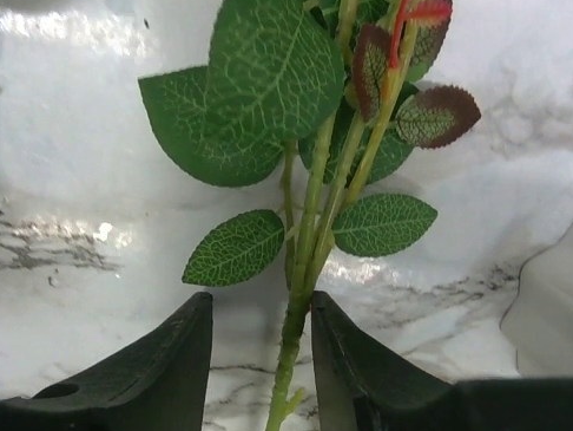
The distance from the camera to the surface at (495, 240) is 159 mm.
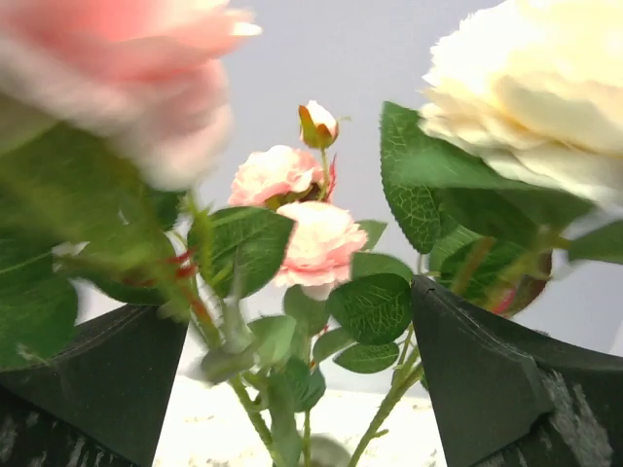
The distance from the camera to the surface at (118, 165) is 78 mm.
